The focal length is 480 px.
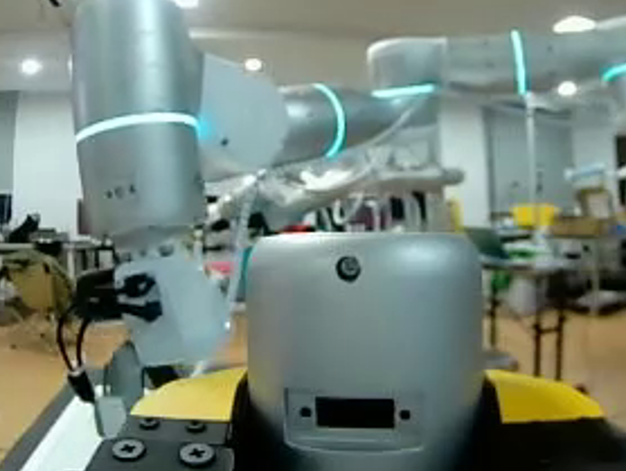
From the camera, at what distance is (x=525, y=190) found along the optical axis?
4717mm

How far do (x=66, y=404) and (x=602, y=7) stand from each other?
4.150 m

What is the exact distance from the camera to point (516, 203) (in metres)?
4.720

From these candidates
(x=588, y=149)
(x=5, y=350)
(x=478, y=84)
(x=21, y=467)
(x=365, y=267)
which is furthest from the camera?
(x=588, y=149)

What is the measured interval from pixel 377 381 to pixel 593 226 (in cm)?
446.2

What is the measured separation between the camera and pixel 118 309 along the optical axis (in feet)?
1.038

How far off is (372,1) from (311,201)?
2.321 m

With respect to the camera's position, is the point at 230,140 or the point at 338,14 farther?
the point at 338,14

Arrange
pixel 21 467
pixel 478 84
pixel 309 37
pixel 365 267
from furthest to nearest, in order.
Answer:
pixel 309 37 → pixel 478 84 → pixel 21 467 → pixel 365 267

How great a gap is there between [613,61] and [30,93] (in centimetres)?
557.9

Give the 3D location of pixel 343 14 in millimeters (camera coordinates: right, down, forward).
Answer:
(215, -1767, 3543)

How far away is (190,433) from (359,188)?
5.254ft

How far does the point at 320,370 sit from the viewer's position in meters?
0.086

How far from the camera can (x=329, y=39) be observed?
4.010m

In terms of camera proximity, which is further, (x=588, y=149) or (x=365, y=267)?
(x=588, y=149)

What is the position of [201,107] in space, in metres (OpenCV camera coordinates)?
(-0.092, -0.101, 0.369)

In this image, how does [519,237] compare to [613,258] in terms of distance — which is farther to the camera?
[519,237]

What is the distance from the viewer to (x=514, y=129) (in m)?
4.688

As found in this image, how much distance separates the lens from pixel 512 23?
11.535 feet

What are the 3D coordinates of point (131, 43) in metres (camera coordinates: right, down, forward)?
(-0.134, -0.131, 0.305)

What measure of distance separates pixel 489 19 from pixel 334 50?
1452 mm

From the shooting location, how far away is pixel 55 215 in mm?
4624

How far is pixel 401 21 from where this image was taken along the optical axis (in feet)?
11.949
